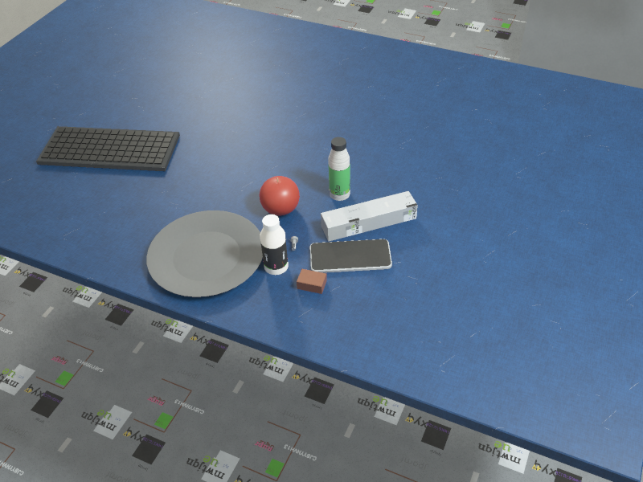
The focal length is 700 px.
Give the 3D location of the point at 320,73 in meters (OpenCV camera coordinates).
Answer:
(-0.003, -0.436, 1.809)

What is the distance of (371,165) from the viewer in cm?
154.9

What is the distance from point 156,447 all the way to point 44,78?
3.688ft

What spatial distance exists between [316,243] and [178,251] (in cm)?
27.4

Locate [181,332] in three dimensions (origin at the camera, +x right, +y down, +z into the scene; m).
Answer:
(-0.489, 0.318, 2.422)

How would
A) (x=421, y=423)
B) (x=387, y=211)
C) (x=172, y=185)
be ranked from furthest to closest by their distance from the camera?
1. (x=421, y=423)
2. (x=172, y=185)
3. (x=387, y=211)

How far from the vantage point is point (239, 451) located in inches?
82.93

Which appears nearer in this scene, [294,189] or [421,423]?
[294,189]

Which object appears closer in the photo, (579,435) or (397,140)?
(579,435)

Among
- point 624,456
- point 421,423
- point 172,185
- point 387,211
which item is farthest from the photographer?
point 421,423

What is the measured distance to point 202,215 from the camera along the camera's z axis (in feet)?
4.707

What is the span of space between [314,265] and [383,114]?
0.516 meters

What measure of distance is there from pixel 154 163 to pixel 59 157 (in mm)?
223

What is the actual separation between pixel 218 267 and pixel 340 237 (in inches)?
9.84

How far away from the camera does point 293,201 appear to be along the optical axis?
4.624ft

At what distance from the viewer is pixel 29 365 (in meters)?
2.346

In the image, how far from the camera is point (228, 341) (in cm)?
239.0

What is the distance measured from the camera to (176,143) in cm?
162.1

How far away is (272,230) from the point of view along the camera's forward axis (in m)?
1.260

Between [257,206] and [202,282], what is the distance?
22.9 cm

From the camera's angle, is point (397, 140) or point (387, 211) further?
point (397, 140)

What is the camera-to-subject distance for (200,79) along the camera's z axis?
71.13 inches

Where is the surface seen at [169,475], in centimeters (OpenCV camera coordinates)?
(-45.0, 69.5, 206.2)
